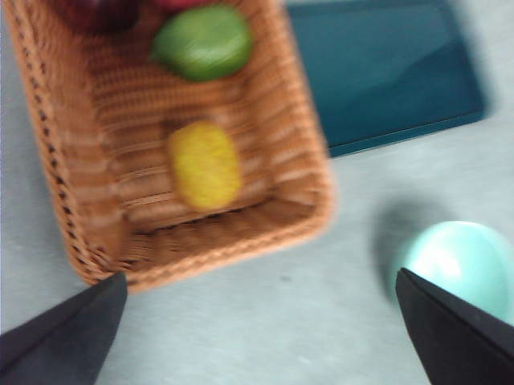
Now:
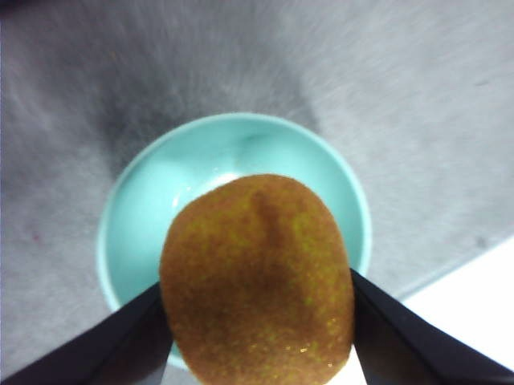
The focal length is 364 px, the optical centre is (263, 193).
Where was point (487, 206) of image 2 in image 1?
out of view
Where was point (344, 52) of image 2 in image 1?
[484, 204]
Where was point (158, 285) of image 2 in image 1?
on the gripper
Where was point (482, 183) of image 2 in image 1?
out of view
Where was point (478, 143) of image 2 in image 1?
out of view
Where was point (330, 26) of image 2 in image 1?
[478, 191]
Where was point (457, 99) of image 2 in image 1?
out of view
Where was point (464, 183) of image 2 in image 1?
out of view
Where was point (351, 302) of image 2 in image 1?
on the gripper
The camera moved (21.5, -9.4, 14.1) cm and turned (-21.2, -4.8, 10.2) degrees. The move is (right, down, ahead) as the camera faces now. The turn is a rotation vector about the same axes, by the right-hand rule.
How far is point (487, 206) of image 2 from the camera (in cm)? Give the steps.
In image 1: out of view, so can't triangulate
Depth ≈ 25.2 cm
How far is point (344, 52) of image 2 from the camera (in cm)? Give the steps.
In image 1: (484, 204)
Lens distortion: small
Without the rotation = (484, 204) rotated by (21.2, 4.8, -10.2) degrees = (535, 11)
Parallax in x = 535 − 344 = 191 px
Pixels from centre = 535 − 263 = 272 px
Depth = (focal length × move right − pixels from centre × move ahead) / parallax = (364 × 21.5 − 272 × 14.1) / 191 = (7826 − 3835.2) / 191 = 3990.8 / 191 = 20.9 cm
